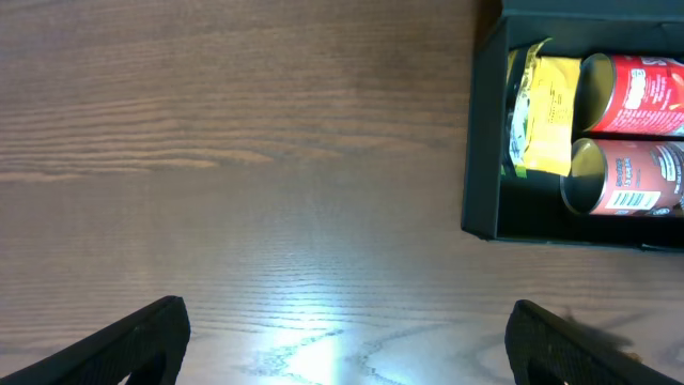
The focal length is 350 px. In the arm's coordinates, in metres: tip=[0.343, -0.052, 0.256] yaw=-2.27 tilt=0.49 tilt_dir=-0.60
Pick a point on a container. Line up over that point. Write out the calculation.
Container: pixel (631, 91)
Where the gripper would land: (356, 232)
Error right in the picture ≈ 0.222 m
Error up in the picture ≈ 0.124 m
Picture right, in the arm's axes = (cos(yaw), sin(yaw)) = (cos(-2.27), sin(-2.27)) = (-0.644, -0.765)
Picture up, in the arm's axes = (-sin(yaw), cos(yaw)) = (0.765, -0.644)
Move = error right · picture right + error up · picture up = 0.222 · (-0.644, -0.765) + 0.124 · (0.765, -0.644) = (-0.048, -0.250) m
Goal = tip + move = (0.343, -0.052) + (-0.048, -0.250) = (0.295, -0.302) m
Length of the move = √((-0.048)² + (-0.250)²) = 0.255 m
Lined up to begin with (within 0.02 m)? 0.255 ≥ 0.02, so no
